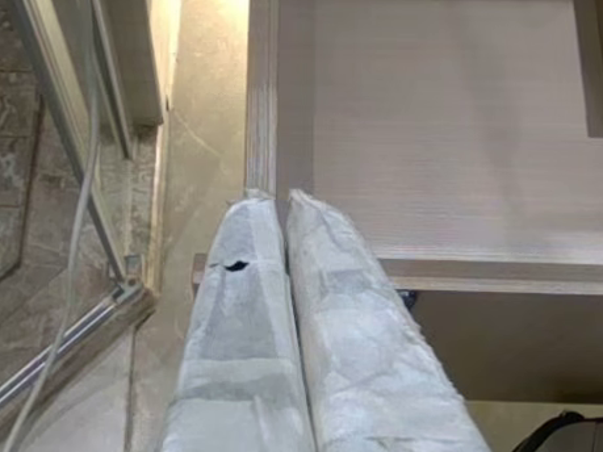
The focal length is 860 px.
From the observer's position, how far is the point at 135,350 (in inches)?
31.41

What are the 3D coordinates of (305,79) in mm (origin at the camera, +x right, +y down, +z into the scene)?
(-1, -106, 626)

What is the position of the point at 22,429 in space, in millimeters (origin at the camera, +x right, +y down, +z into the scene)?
(-258, 186, 751)

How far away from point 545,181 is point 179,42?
0.478 metres

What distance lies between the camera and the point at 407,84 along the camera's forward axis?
2.069 feet

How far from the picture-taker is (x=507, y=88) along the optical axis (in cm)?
63.7

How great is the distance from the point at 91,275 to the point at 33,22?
41.5 cm

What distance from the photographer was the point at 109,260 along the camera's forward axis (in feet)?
2.563

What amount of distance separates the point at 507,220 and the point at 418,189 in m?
0.063

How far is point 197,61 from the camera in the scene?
3.058 ft

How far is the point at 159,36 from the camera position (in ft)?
2.542

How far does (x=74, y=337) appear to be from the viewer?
2.480 feet

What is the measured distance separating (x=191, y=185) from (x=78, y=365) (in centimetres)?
22.0

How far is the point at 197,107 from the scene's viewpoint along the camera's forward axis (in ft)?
2.986

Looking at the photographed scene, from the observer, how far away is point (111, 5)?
65.9 cm

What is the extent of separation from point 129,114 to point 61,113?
13.48 inches

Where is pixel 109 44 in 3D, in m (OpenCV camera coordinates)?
(-0.156, -0.145, 0.674)

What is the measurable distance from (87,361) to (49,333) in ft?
0.149
